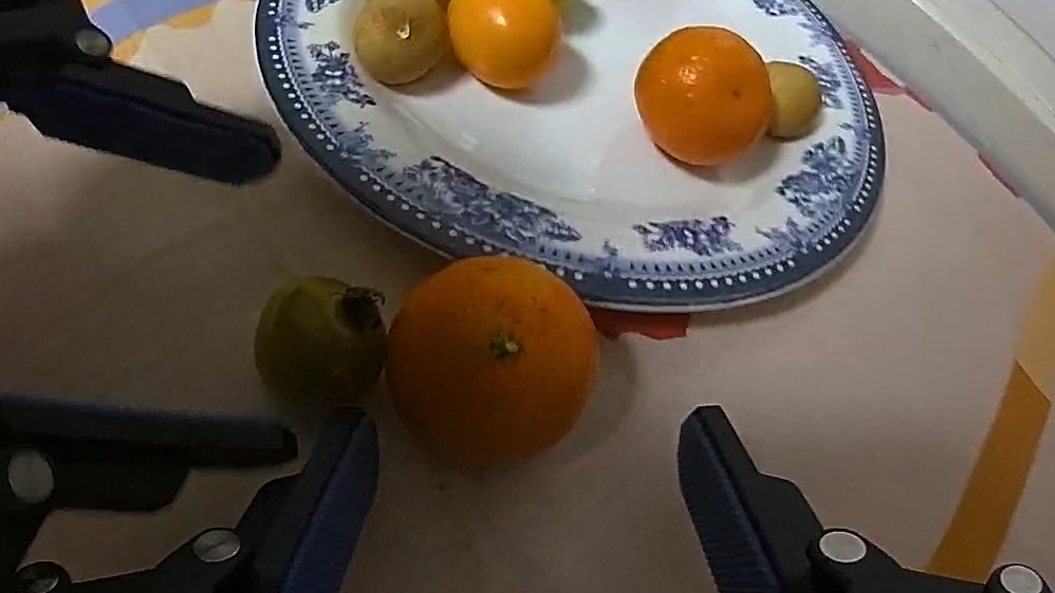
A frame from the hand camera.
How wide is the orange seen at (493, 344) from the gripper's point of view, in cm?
4.0 centimetres

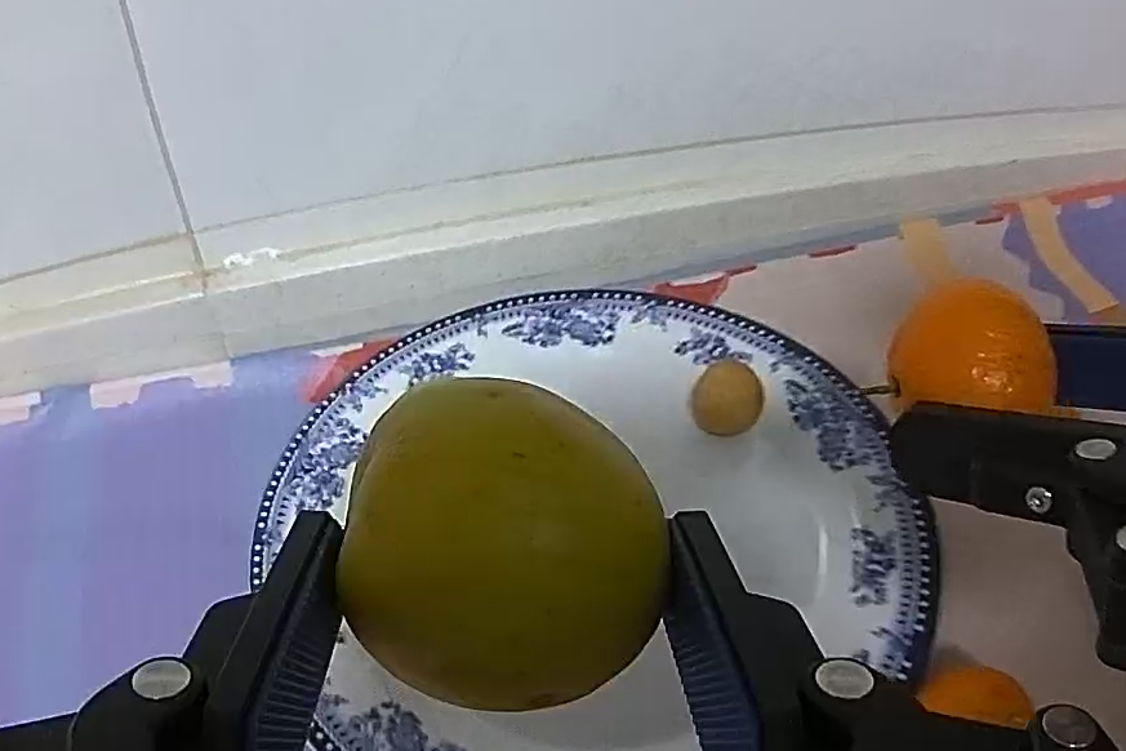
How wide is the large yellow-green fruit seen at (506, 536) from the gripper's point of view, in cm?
4.3 centimetres

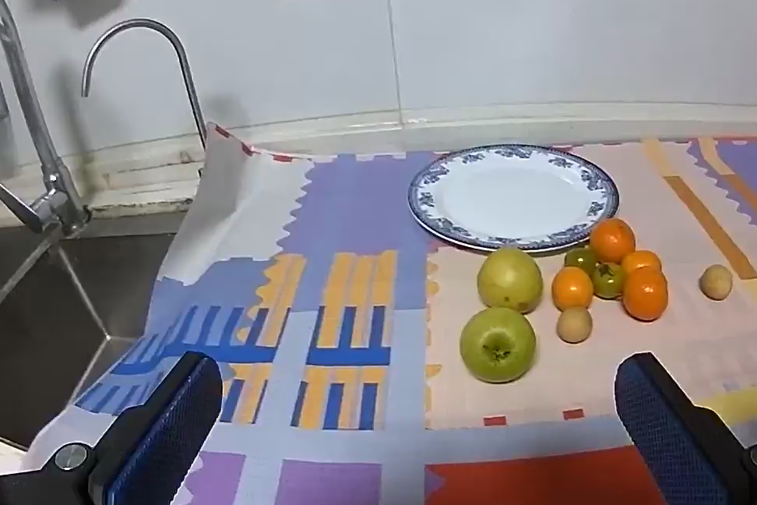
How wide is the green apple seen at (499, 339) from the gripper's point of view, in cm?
4.9 centimetres

